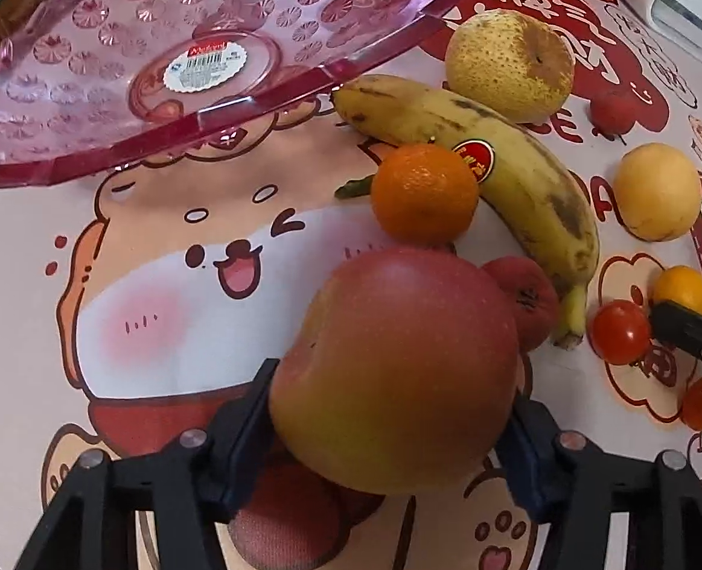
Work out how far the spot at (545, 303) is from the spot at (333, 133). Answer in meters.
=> 0.123 m
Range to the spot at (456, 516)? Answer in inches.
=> 4.4 in
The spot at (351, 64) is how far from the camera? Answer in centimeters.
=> 9.5 cm
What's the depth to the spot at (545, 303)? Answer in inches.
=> 4.5 in
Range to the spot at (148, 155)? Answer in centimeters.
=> 8.2 cm
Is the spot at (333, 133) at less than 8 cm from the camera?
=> no
